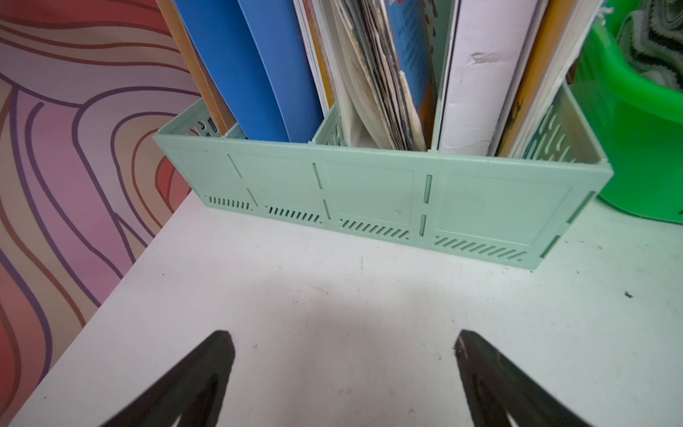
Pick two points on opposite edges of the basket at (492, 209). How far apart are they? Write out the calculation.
True span: about 32.5 cm
Edge pixels: (194, 190), (611, 174)
Span in pixels = sqrt((611 - 194)^2 + (190 - 174)^2) = 417 px
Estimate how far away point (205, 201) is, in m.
0.272
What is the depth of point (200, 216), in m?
0.275
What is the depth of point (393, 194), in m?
0.170
